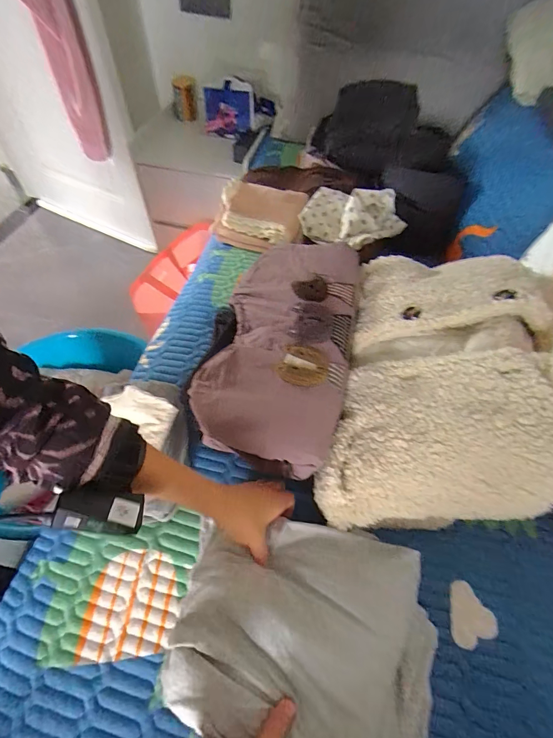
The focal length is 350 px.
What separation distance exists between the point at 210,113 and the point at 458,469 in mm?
1319

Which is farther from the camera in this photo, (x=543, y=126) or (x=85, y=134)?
(x=85, y=134)

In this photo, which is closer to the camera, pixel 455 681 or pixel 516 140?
pixel 455 681

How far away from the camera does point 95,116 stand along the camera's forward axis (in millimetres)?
1097

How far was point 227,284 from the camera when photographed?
2.440 feet

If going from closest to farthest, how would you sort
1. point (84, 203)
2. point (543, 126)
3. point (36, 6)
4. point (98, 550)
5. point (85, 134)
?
1. point (98, 550)
2. point (543, 126)
3. point (36, 6)
4. point (85, 134)
5. point (84, 203)

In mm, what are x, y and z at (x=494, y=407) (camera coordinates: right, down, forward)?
(238, 42, 377)

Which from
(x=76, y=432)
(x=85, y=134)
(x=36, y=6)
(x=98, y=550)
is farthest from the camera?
(x=85, y=134)

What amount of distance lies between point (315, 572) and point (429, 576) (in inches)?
6.18

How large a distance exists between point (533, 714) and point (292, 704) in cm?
27.2

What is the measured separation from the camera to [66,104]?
1.073m

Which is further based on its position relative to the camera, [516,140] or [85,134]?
[85,134]

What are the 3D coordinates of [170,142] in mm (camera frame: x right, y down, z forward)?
(-369, -785, 1204)

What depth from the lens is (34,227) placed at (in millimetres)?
1637

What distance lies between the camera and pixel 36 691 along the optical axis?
15.10 inches

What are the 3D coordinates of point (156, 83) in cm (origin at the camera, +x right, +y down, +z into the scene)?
(-41.7, -99.5, 120.8)

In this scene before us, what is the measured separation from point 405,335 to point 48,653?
1.920 ft

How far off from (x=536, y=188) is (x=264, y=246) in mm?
513

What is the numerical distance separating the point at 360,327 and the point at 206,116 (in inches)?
43.56

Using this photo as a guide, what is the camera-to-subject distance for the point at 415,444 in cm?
38.8

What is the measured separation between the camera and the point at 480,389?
38.8cm

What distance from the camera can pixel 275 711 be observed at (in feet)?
1.052

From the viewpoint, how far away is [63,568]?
45.3 cm
